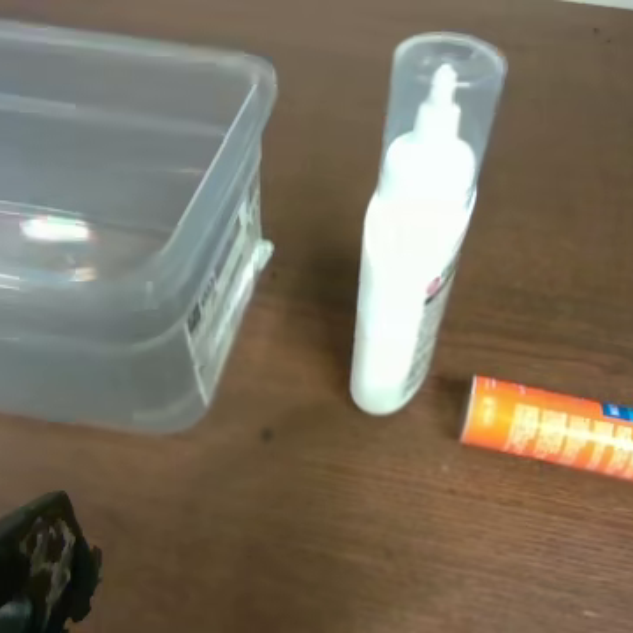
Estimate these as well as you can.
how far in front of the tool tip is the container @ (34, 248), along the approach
0.210 metres.

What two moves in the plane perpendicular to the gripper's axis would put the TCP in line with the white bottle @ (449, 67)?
Right by 0.026 metres; up by 0.068 metres.

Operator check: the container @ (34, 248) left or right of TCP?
Left.

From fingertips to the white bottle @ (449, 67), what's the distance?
0.121 metres.

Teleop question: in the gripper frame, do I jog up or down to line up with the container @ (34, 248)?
Down.

